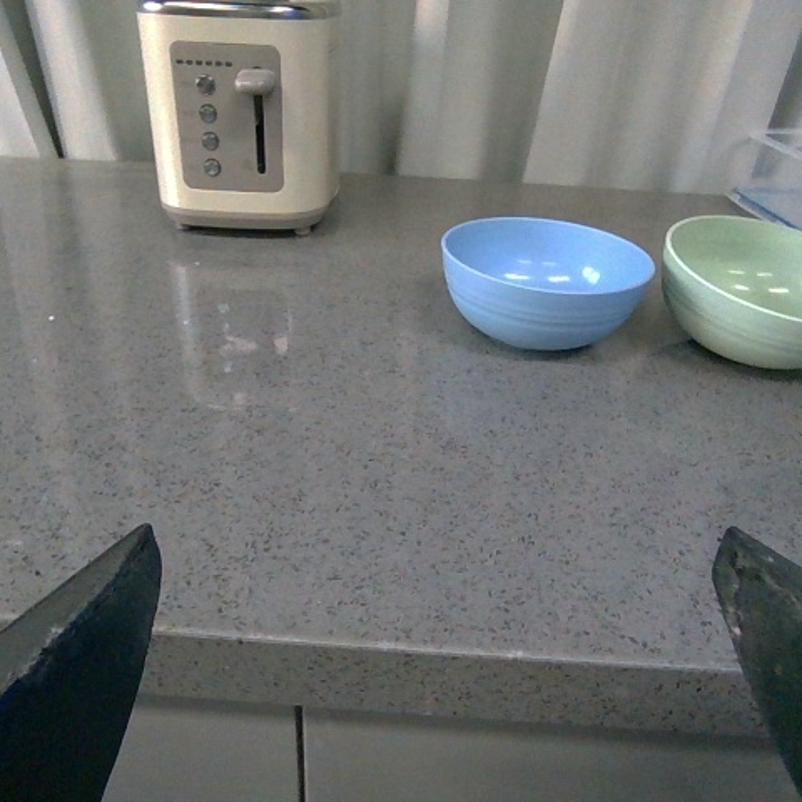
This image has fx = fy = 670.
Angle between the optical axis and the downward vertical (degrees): 58°
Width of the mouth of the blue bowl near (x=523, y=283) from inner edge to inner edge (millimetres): 125 mm
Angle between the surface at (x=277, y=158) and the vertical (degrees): 0°
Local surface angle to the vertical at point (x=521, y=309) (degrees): 17°
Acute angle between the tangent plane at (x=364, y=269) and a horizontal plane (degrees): 0°
